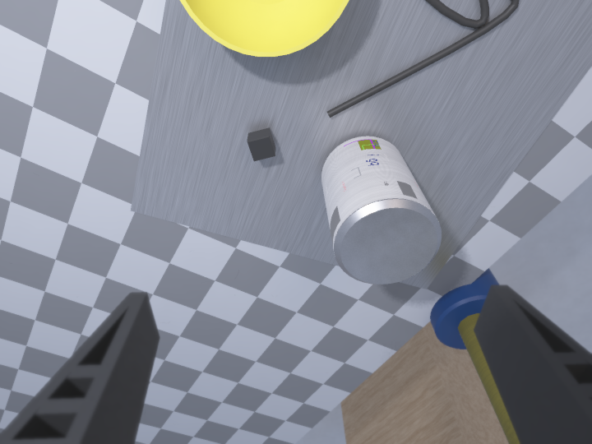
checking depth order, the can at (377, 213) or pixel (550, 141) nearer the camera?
the can at (377, 213)
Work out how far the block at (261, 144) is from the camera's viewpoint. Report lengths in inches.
13.0 in
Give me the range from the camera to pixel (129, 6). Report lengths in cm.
28.9 cm
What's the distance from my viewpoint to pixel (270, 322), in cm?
47.9 cm
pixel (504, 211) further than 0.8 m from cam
no
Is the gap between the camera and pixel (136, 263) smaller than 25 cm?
no
